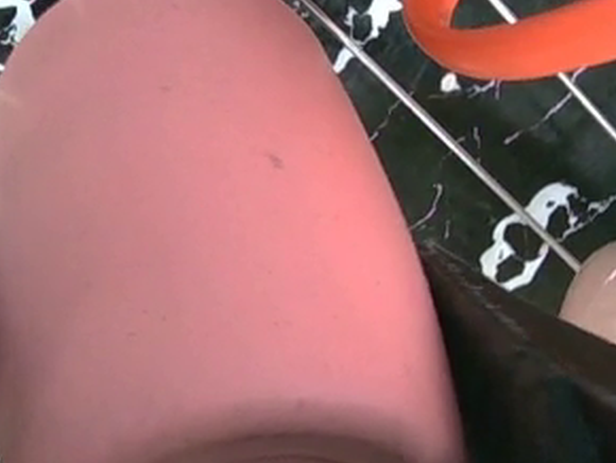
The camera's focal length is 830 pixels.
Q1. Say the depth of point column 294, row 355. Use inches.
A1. Close to 3.8 in.

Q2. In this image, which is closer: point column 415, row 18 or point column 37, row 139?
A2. Point column 37, row 139 is closest.

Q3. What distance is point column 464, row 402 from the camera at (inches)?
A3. Roughly 4.7 in.

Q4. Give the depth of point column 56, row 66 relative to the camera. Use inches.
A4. About 5.3 in from the camera.

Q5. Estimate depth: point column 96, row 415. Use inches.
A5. Close to 3.6 in.

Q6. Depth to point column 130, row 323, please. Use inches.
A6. Approximately 3.8 in.

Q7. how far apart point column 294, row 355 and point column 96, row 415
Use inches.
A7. It's about 0.9 in.

